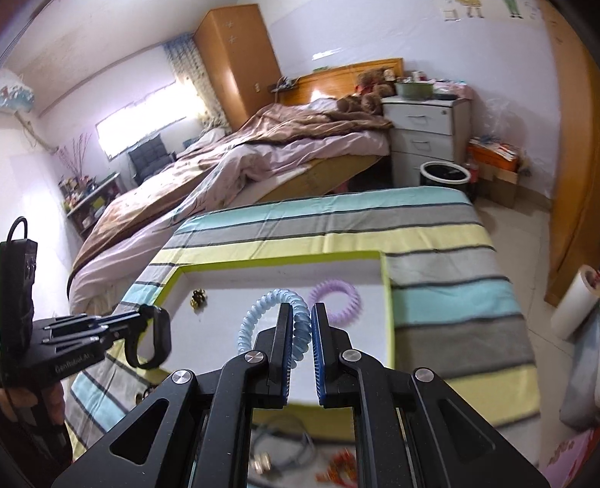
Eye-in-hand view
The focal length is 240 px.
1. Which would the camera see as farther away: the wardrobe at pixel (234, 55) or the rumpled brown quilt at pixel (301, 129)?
the wardrobe
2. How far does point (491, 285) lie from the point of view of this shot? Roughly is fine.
approximately 18 cm
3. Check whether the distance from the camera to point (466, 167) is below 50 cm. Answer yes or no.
no
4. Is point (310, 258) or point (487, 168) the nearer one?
point (310, 258)
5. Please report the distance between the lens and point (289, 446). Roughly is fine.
approximately 13 cm
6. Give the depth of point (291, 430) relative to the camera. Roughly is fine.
approximately 14 cm
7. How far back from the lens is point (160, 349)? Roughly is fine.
approximately 16 cm
